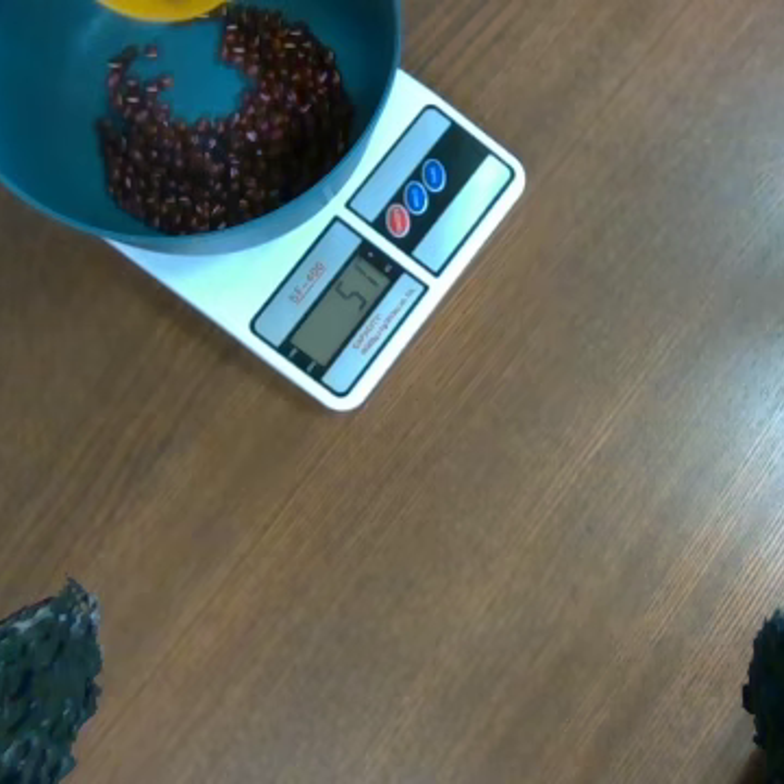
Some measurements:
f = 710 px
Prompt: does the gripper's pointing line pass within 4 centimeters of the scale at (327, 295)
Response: No

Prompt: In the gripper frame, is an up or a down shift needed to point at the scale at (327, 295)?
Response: Down

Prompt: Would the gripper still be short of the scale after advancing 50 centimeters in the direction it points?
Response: No

